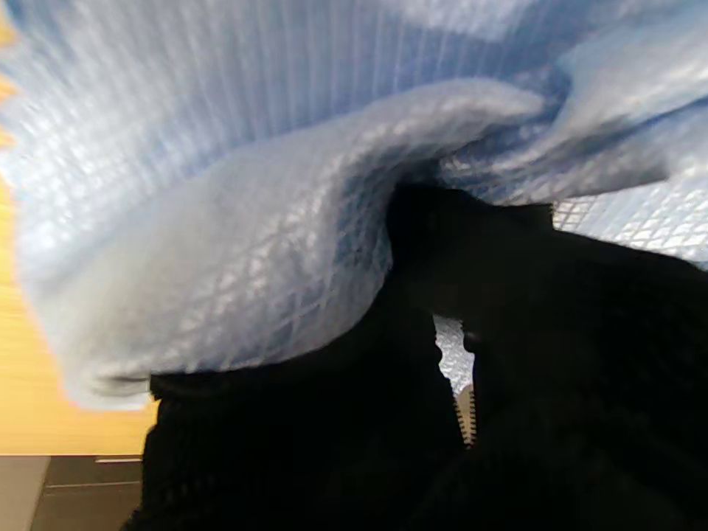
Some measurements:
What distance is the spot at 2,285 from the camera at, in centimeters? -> 13.5 cm
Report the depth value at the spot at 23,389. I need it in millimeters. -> 221 mm
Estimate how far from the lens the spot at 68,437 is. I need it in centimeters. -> 32.2 cm
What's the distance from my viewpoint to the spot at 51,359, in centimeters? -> 18.9 cm
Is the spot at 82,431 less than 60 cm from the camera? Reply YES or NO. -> YES
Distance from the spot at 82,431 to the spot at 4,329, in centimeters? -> 18.6 cm
